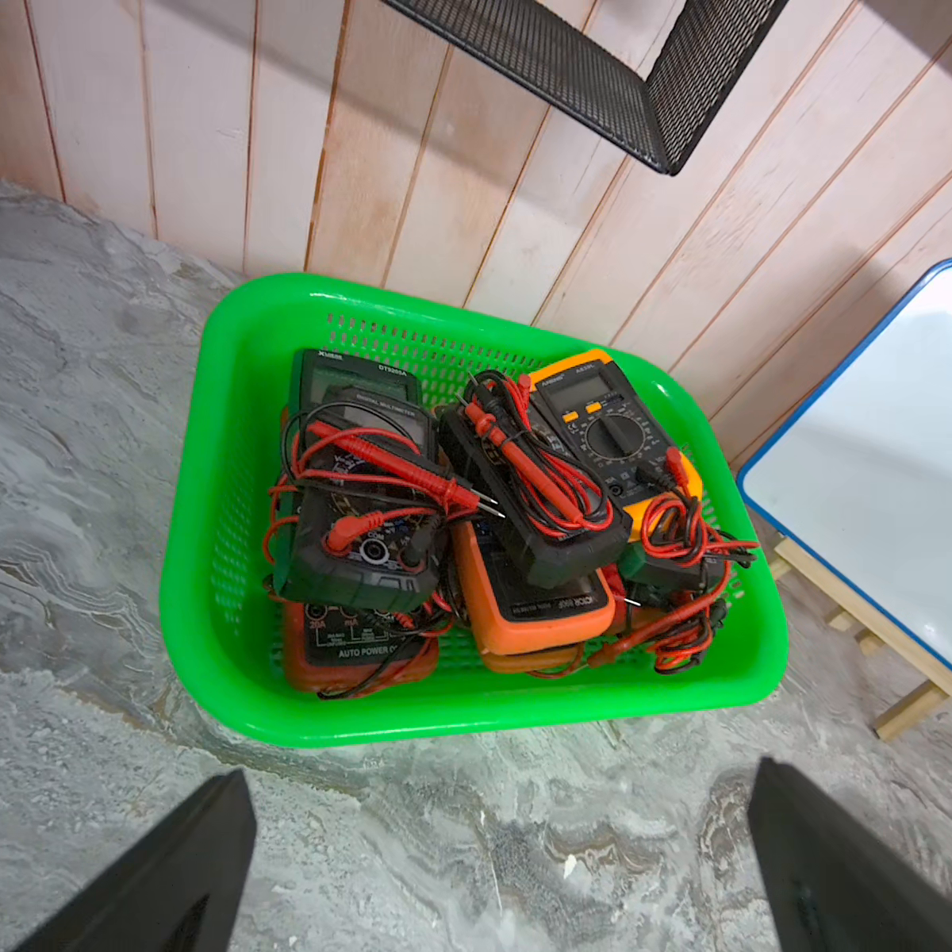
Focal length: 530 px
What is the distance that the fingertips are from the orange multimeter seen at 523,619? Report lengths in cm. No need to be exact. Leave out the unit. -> 18
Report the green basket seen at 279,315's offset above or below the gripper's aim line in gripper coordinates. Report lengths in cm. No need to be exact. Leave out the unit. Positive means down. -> -3
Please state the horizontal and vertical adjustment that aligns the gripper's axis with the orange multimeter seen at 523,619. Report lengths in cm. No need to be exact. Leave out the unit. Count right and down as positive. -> [1, 9]
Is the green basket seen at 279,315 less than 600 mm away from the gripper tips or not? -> Yes
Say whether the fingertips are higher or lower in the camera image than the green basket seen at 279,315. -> Lower
